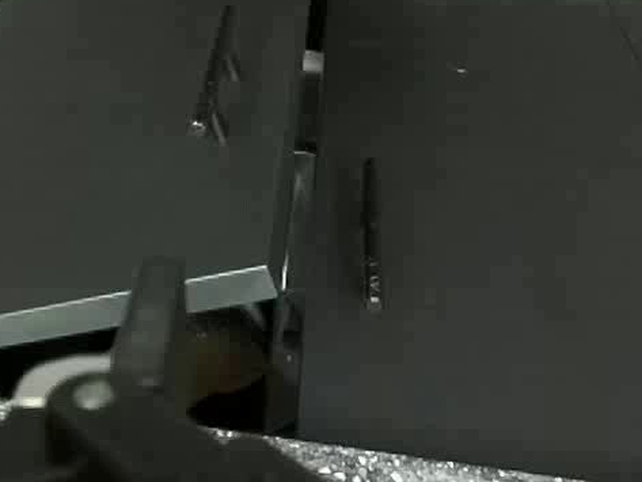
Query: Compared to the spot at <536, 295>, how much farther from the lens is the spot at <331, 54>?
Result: by 27.3 cm
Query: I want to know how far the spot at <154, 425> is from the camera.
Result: Estimated at 11.4 cm.
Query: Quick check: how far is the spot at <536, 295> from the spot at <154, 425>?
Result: Just about 56.5 cm.
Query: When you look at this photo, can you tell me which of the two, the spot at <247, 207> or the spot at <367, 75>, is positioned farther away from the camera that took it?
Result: It would be the spot at <367, 75>.
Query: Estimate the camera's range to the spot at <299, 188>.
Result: The camera is 72.8 cm from the spot at <299, 188>.
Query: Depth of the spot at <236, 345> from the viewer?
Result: I'd estimate 57.9 cm.
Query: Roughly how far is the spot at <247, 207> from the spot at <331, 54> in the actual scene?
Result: Roughly 45.6 cm in a straight line.
